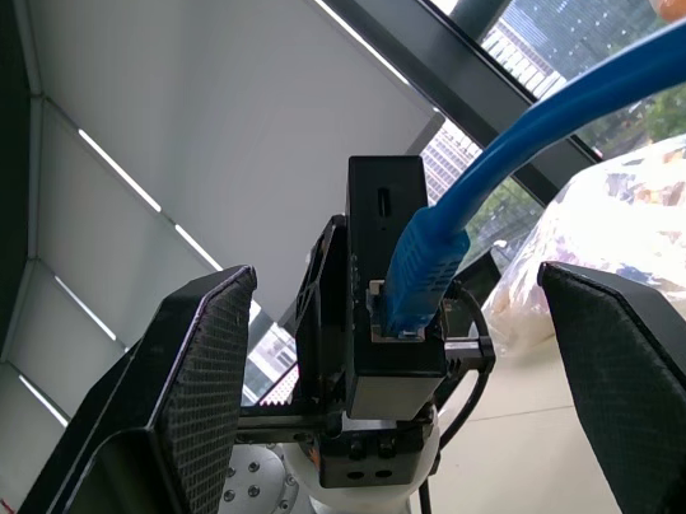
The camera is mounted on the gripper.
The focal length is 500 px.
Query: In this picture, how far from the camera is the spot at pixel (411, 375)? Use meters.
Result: Around 0.097 meters
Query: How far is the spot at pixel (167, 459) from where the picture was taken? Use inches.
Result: Around 2.4 inches
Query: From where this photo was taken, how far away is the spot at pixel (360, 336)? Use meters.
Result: Around 0.100 meters
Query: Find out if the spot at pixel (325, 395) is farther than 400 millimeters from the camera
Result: No
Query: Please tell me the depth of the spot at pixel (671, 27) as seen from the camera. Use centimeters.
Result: Around 5.0 centimeters
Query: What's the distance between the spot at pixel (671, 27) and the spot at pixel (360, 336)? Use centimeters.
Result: Around 7.0 centimeters
